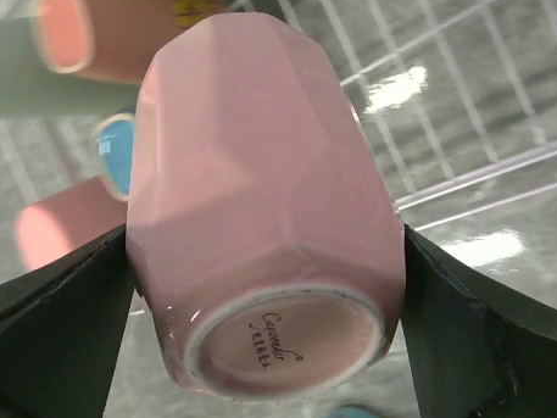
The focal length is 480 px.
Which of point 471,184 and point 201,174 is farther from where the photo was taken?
point 471,184

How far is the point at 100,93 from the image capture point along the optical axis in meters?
0.35

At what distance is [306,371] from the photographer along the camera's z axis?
128 millimetres

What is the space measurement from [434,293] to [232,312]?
0.150 feet

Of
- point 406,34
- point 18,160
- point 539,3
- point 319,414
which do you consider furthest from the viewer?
point 18,160

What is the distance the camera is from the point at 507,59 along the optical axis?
28.1cm

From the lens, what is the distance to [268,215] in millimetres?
106

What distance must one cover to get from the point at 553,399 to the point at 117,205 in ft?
0.95

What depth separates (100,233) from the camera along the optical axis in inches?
11.89

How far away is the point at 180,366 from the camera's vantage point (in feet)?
0.38

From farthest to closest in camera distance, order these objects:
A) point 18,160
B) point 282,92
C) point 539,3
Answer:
point 18,160
point 539,3
point 282,92

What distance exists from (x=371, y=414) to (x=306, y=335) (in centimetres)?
34.2

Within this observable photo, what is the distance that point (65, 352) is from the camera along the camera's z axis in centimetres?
10.3

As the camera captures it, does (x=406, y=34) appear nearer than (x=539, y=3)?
No

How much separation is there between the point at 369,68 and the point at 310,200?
0.25 metres

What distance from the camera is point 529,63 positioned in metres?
0.28

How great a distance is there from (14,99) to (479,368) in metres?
0.32

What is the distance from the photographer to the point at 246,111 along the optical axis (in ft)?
0.41

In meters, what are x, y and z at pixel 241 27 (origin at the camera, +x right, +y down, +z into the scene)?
(-0.012, -0.058, 0.151)

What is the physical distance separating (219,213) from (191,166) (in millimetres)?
16

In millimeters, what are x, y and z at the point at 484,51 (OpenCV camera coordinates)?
(127, -97, 287)

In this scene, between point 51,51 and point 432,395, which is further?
point 51,51

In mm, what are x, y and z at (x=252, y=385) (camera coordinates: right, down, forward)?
(-7, 46, 127)
